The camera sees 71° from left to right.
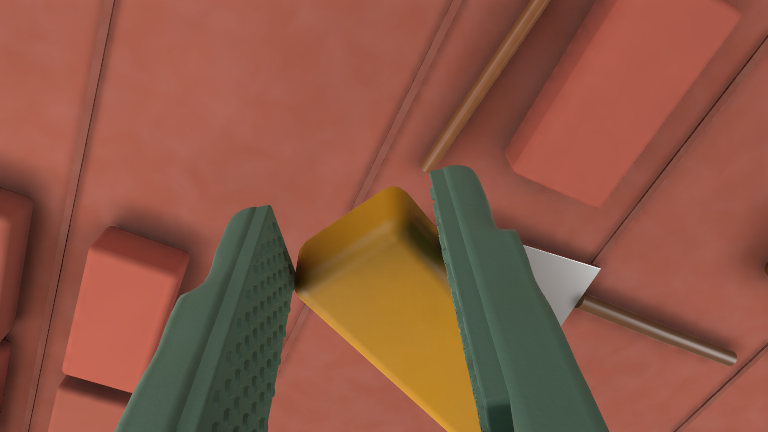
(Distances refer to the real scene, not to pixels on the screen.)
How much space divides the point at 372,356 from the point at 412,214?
0.138 ft

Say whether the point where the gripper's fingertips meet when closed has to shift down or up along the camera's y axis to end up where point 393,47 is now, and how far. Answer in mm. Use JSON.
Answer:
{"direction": "up", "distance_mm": 164}

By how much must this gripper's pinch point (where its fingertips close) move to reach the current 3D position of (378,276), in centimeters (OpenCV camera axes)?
(0.5, 1.8, -1.5)

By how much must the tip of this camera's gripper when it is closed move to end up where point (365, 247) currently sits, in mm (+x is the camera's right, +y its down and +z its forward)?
(2, 11, -19)

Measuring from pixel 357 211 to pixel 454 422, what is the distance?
72 millimetres

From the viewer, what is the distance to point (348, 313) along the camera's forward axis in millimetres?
137

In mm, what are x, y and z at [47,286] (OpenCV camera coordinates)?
(-423, 89, 680)

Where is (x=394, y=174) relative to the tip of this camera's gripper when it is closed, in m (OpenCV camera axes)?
(0.018, -0.043, 0.462)

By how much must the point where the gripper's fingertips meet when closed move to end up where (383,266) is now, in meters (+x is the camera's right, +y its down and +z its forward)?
(0.006, 0.016, -0.017)

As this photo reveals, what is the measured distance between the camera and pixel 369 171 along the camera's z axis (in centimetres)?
60.3

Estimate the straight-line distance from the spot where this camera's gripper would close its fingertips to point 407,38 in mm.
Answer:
427

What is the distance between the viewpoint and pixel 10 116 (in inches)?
22.45

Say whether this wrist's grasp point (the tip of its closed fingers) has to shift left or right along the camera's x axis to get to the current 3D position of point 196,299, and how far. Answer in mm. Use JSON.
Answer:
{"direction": "left", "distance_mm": 29}

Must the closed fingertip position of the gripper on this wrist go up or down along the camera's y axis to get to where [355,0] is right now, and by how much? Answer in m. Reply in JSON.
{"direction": "up", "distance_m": 0.202}

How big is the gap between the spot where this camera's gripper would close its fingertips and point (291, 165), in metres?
0.47

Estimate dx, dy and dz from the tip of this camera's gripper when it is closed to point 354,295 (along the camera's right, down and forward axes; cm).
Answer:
(-0.1, 2.3, -1.2)

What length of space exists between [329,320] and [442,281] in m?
0.03

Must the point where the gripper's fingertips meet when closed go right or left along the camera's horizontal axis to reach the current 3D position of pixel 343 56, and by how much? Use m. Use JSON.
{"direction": "left", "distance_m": 0.034}

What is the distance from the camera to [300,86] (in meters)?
0.56

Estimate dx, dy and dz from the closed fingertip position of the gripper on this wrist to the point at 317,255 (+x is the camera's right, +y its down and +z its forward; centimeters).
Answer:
(-1.0, 1.4, -1.0)
